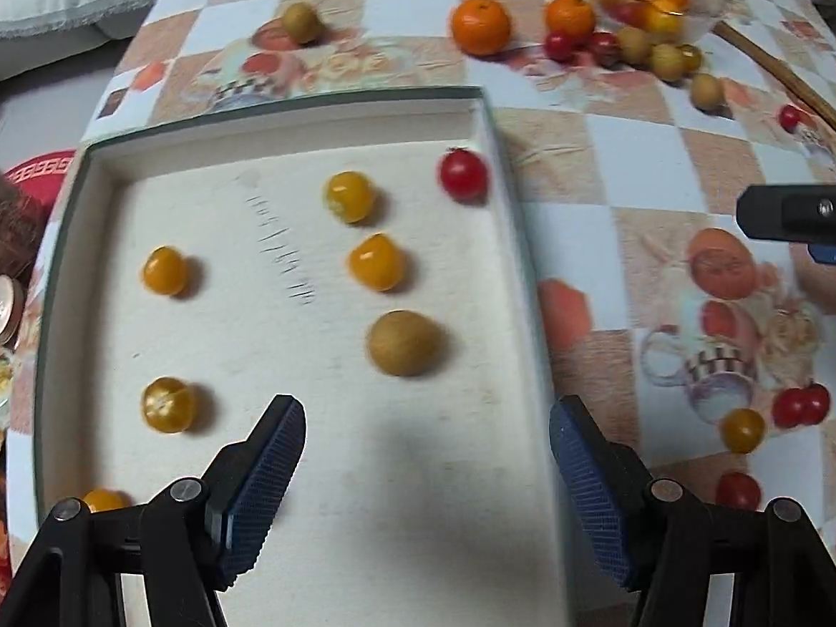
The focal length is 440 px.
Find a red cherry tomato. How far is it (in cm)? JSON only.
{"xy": [464, 177], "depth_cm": 18.8}
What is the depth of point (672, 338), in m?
0.186
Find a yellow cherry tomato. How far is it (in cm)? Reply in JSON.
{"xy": [348, 192], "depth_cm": 18.1}
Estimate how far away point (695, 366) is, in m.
0.181
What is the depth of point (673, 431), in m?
0.171
